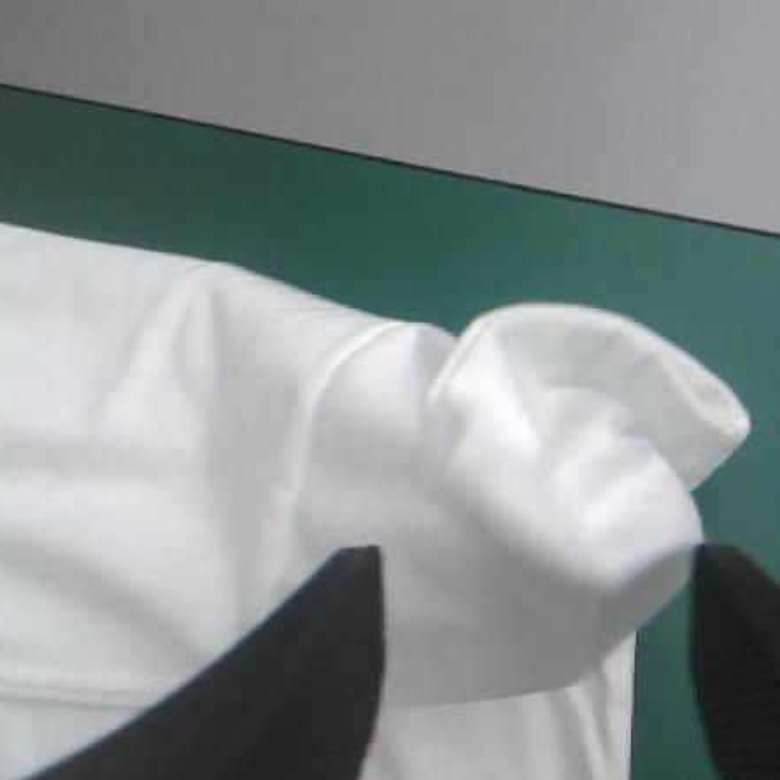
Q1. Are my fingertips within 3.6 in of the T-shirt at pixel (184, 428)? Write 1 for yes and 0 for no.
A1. 0

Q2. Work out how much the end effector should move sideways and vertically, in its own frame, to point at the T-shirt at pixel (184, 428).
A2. 4.6 in to the left / 1.9 in down

